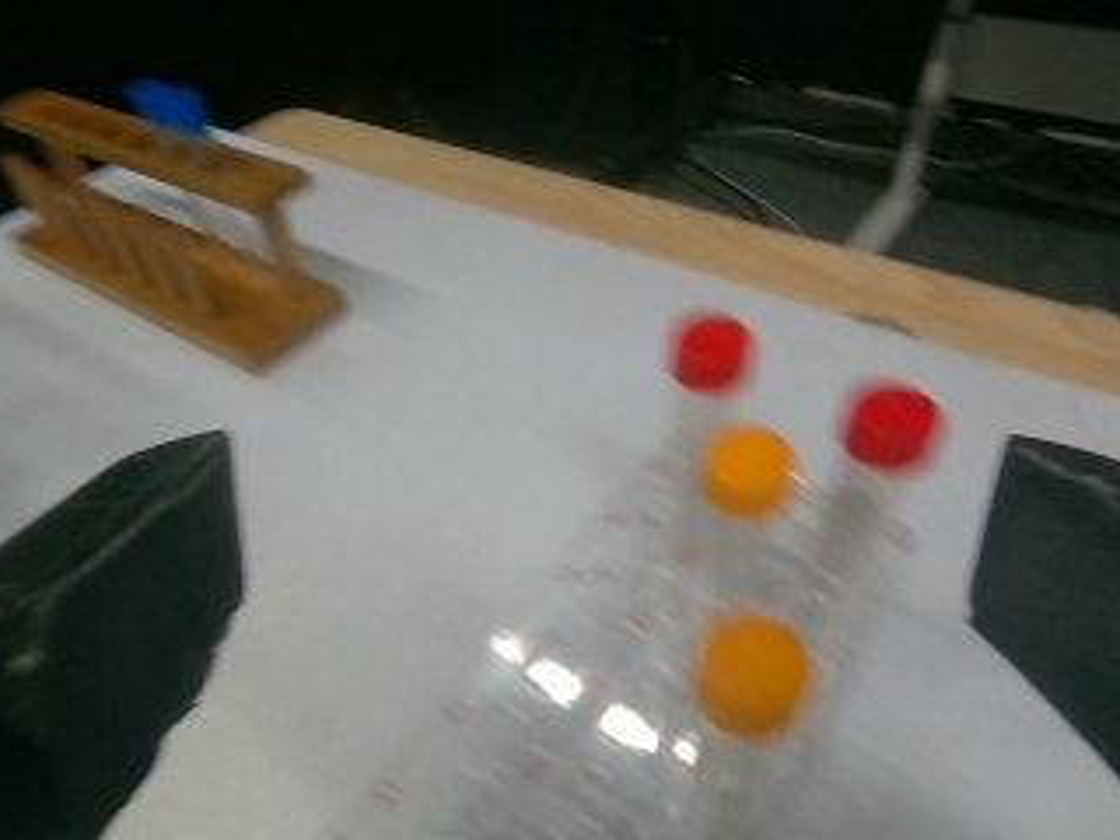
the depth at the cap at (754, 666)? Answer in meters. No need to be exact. 0.14
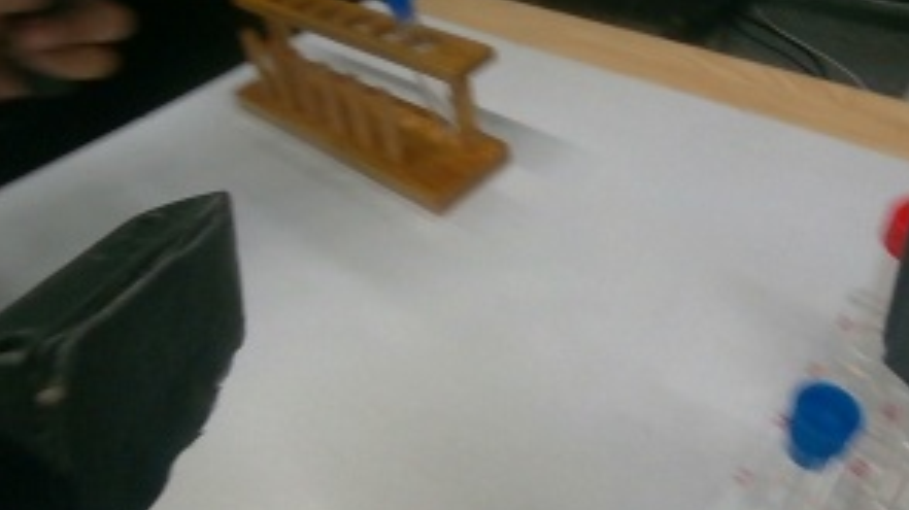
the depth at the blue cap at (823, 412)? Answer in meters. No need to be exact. 0.16
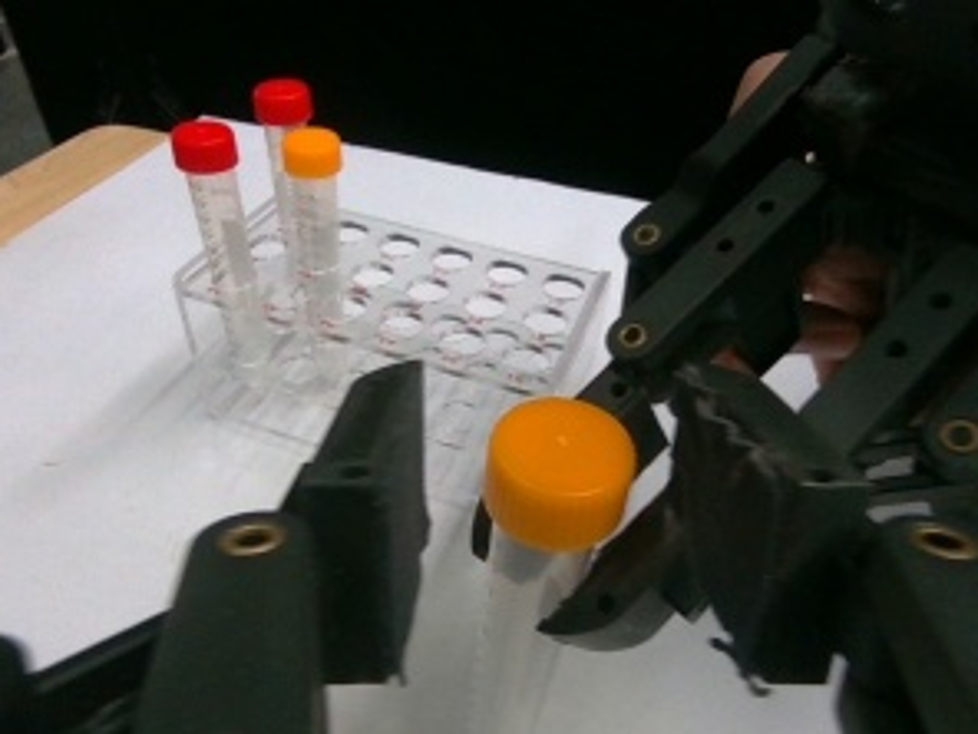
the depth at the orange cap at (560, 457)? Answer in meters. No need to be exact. 0.10
